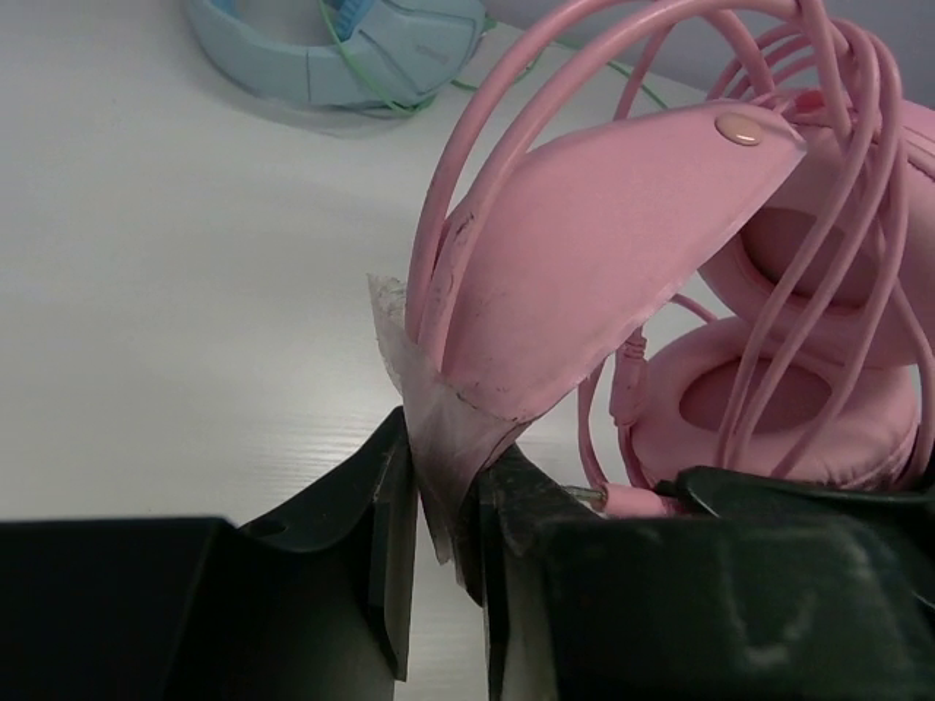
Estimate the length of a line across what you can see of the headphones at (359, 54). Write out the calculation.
Real size ≈ 19.0 cm
Edges: (206, 54), (472, 54)
Apparent size = 472 - 206 = 266 px
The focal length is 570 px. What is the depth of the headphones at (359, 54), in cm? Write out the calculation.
Depth = focal length * real size / apparent size = 570 * 19.0 / 266 = 40.7 cm
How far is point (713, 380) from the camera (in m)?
0.214
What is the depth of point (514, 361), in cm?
10.8
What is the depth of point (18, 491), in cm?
24.4
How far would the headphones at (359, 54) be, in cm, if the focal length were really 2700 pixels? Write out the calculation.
Depth = focal length * real size / apparent size = 2700 * 19.0 / 266 = 192.9 cm
